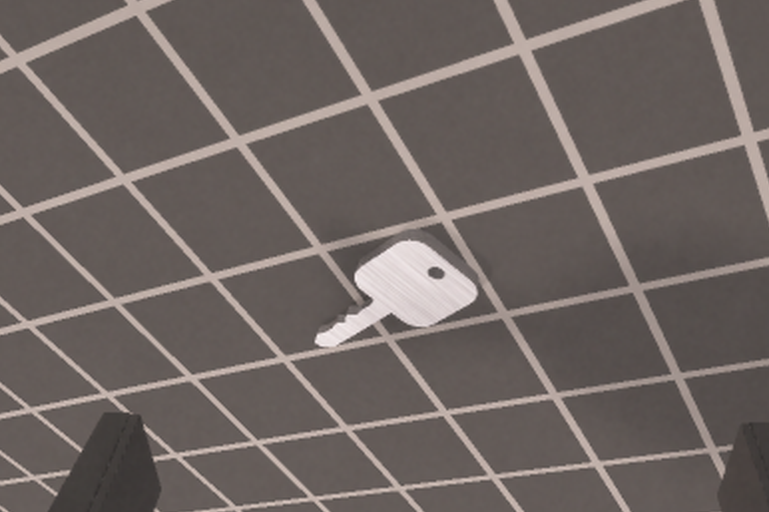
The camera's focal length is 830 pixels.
Q: For alignment with the key, what lateral step should the arm take, in mm?
A: left by 11 millimetres
Q: On which side, left or right, of the fingers is pixel (x=365, y=481)?
A: left
Q: How far ahead of the fingertips is the key, measured along the gripper's pointing direction, in mm?
A: 62 millimetres
